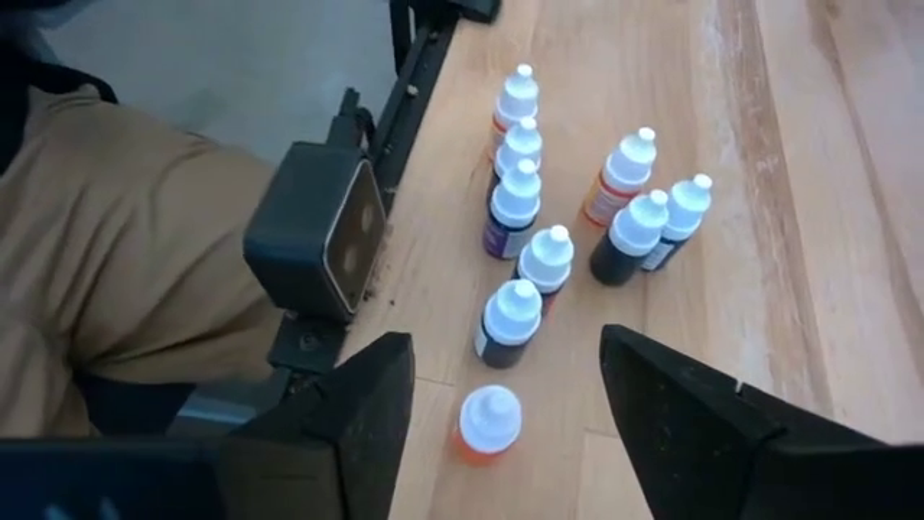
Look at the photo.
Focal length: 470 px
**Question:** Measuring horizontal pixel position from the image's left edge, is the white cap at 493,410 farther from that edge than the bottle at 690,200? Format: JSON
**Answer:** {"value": "no"}

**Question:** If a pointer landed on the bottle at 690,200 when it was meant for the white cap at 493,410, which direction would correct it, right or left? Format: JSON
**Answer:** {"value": "left"}

